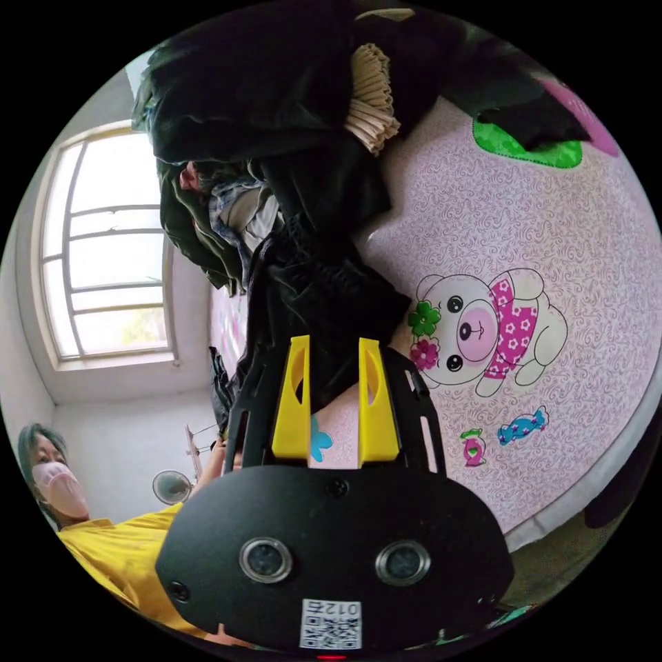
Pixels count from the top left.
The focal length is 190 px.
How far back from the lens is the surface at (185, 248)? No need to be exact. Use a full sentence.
The distance from the camera to the surface at (185, 248) is 49 centimeters.
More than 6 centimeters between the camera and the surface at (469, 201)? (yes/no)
yes
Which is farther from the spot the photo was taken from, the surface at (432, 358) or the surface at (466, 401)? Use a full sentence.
Comparing the surface at (432, 358) with the surface at (466, 401), the object at greater depth is the surface at (432, 358).
